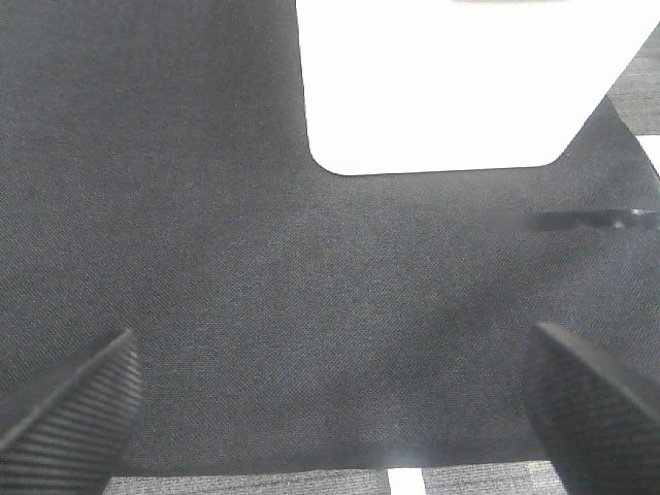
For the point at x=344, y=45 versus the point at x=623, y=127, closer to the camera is the point at x=344, y=45.
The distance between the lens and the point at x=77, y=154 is 432 millimeters.
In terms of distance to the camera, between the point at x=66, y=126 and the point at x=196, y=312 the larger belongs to the point at x=66, y=126.
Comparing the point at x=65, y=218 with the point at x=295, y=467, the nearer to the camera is the point at x=295, y=467.
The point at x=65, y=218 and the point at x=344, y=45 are 250 millimeters apart.
